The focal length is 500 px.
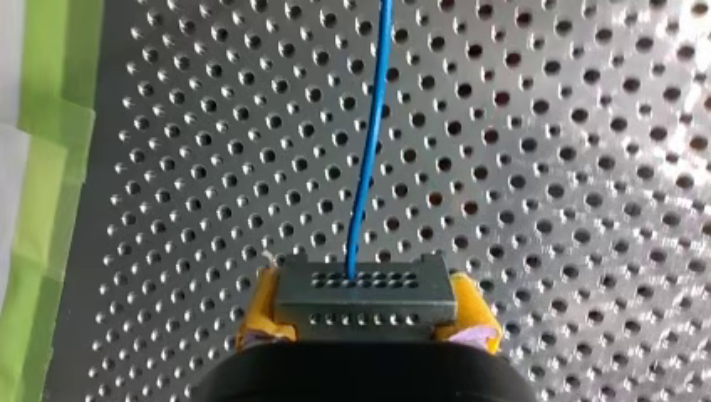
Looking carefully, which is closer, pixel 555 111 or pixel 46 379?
pixel 555 111

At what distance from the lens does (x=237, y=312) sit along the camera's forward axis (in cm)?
32.1

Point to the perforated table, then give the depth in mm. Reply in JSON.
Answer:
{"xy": [569, 168], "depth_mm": 269}

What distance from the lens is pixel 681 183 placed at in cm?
26.2

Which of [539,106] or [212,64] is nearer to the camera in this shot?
[539,106]

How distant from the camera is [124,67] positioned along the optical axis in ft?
0.99

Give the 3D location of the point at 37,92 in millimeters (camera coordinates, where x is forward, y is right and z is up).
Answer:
(313, -198, 76)

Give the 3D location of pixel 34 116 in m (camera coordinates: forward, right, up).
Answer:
(0.316, -0.202, 0.062)

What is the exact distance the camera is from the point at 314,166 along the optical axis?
292 mm

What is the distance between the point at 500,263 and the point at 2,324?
334mm

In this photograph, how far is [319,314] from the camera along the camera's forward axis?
0.12 metres

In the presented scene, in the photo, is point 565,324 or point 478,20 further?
point 565,324

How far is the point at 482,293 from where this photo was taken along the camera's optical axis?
28.9 centimetres

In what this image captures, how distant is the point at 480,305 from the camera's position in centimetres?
12.8

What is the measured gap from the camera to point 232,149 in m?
0.30

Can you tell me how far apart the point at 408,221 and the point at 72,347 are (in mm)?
242

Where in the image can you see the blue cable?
[369, 151]

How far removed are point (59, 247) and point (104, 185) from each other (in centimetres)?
5.5

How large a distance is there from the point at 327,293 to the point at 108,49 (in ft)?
0.84
